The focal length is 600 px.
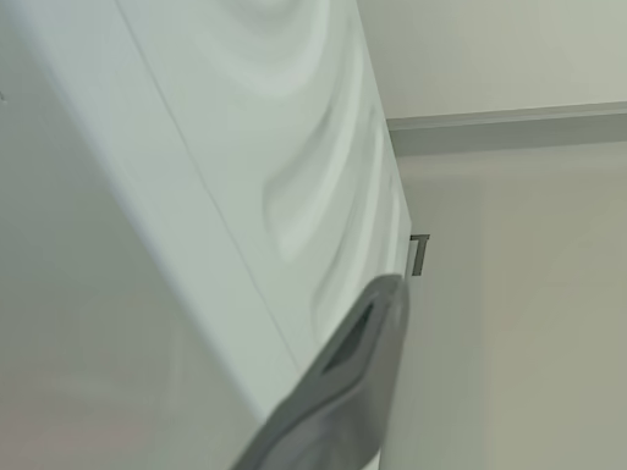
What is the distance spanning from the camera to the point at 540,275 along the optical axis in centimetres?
72.8

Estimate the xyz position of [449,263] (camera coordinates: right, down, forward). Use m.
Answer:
(0.176, 0.035, 0.796)

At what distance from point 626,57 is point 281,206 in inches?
25.12

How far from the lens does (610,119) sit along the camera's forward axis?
978 mm

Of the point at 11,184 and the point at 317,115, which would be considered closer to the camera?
the point at 11,184

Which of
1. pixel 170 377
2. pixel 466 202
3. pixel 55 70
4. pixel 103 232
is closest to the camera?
pixel 55 70

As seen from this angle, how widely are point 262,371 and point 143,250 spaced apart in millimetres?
111

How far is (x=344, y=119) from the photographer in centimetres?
60.4

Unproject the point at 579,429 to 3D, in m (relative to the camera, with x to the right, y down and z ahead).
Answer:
(0.253, 0.191, 0.535)

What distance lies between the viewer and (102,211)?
0.28 metres

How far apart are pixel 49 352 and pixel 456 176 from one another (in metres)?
0.74

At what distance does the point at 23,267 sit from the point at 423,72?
0.69 meters

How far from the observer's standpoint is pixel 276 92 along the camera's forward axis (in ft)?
1.45

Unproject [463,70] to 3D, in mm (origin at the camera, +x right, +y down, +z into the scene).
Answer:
(213, -244, 870)

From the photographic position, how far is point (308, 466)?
0.07 meters

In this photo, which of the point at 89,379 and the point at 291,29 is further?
the point at 291,29

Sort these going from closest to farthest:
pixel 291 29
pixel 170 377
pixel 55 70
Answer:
pixel 55 70, pixel 170 377, pixel 291 29

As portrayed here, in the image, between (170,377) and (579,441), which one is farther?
(579,441)

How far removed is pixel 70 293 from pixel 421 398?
1.341ft

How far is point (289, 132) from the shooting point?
0.45m

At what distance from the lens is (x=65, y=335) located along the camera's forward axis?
334mm

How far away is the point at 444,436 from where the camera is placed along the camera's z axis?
0.58m

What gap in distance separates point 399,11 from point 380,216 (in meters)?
0.33
